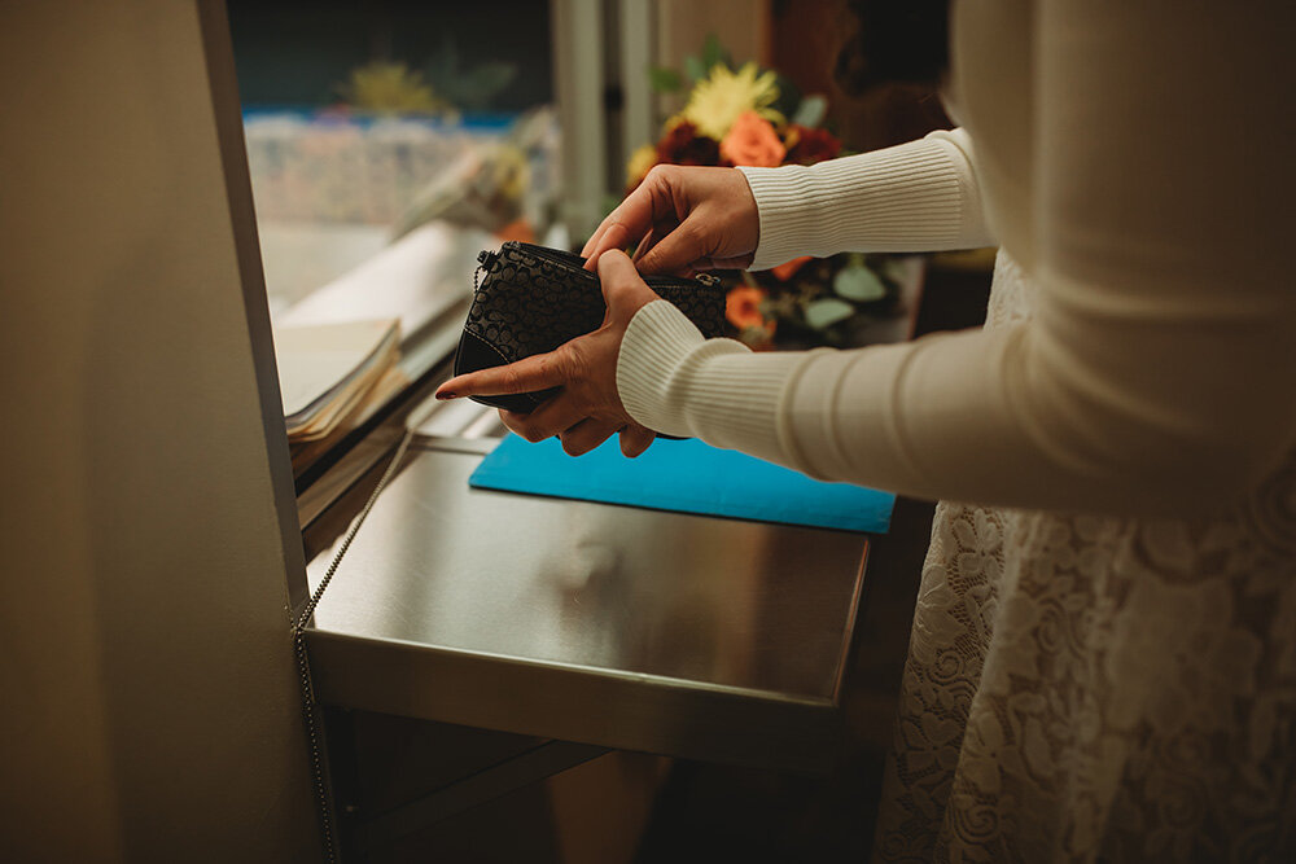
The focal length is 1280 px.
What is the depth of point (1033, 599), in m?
0.641
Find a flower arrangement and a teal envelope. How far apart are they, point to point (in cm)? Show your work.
Flower arrangement: pixel (769, 140), depth ~ 112.0 cm
Teal envelope: pixel (682, 482), depth ~ 91.5 cm
Gap across the image ~ 30.3 cm
Depth gap = 112.0 - 91.5 = 20.5 cm
Distance = sqrt(gap across the image**2 + depth gap**2) = sqrt(30.3**2 + 20.5**2) = 36.6 cm
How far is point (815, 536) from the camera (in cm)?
85.4
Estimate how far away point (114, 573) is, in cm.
66.6
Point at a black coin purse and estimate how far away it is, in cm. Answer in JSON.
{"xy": [554, 310], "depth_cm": 76.1}
